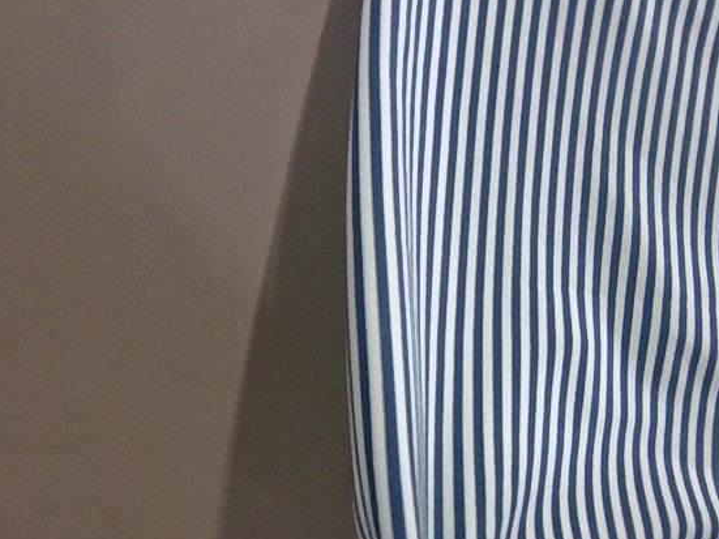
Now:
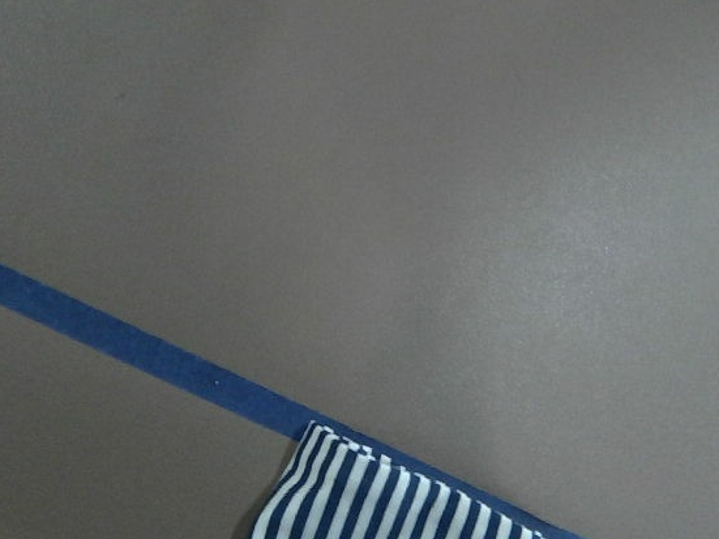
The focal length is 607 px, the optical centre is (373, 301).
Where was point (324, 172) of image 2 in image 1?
out of view
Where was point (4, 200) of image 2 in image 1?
out of view
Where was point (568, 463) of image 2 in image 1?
out of view
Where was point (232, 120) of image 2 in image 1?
out of view
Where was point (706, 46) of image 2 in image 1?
out of view
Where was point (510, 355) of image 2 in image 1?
out of view
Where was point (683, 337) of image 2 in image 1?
out of view
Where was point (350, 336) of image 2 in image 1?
out of view
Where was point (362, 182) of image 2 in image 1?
out of view
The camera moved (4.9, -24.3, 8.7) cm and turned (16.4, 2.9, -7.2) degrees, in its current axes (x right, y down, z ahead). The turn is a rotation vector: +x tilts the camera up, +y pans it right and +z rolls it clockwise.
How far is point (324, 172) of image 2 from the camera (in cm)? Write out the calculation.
In image 1: out of view, so can't triangulate
Depth by eye ~ 19.6 cm
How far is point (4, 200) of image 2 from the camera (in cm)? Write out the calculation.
In image 1: out of view, so can't triangulate
Depth by eye ~ 17.2 cm
